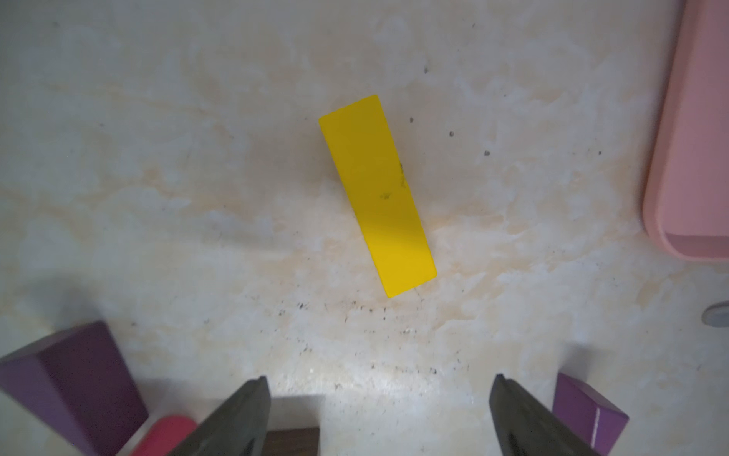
Depth to the spot at (146,24), please.
The spot at (146,24) sits about 12.0 centimeters away.

which is nearer, the spot at (560,315) or the spot at (171,298)
The spot at (171,298).

please estimate depth for the spot at (336,63)
Its depth is about 12.8 centimeters.

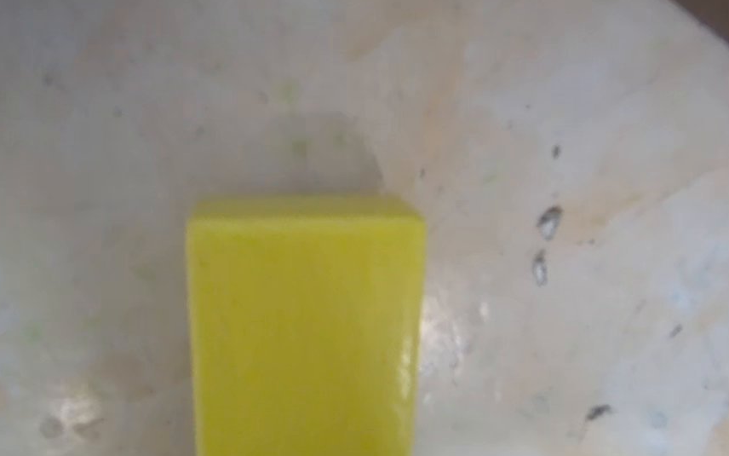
Depth to the spot at (117,296), please.
The spot at (117,296) sits about 7.8 centimeters away.

please estimate depth for the spot at (169,62)
Its depth is about 7.1 centimeters.

